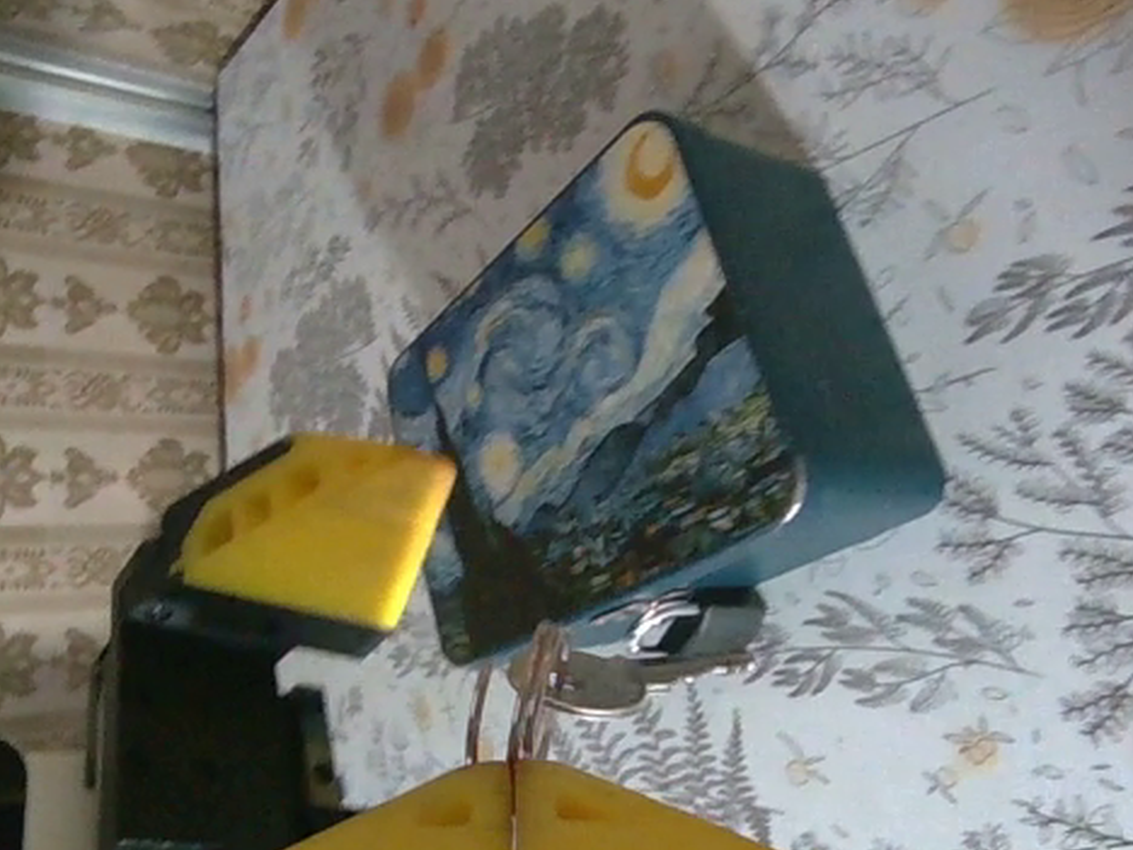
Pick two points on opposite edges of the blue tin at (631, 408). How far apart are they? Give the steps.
Actual size ≈ 13.1 cm
Opposite edges: (549, 203), (703, 585)
Apparent size = √((703 − 549)² + (585 − 203)²) = 412 px
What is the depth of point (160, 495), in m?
0.79
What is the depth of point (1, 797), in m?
0.17
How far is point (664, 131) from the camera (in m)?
0.27
